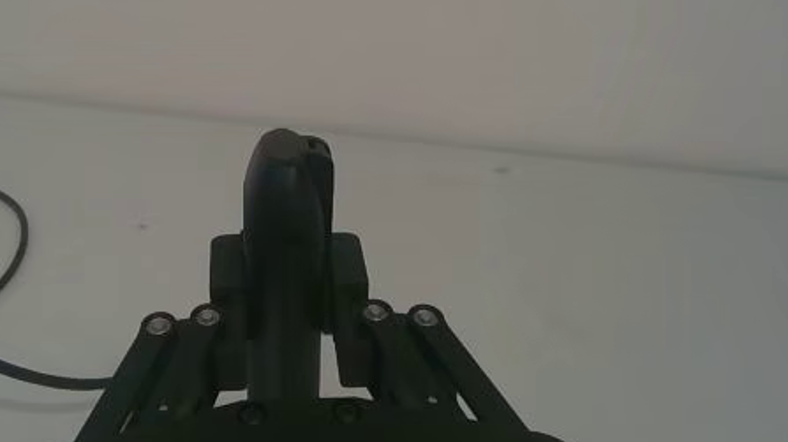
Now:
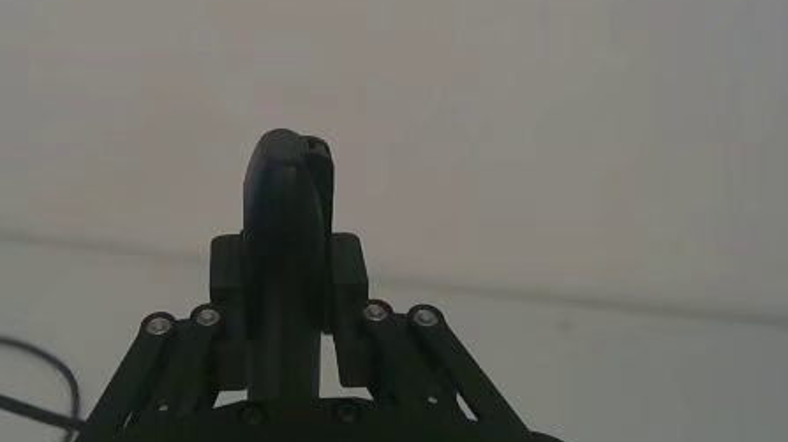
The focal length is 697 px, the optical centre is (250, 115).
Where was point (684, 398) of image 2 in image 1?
[637, 268]
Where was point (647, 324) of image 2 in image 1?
[607, 206]
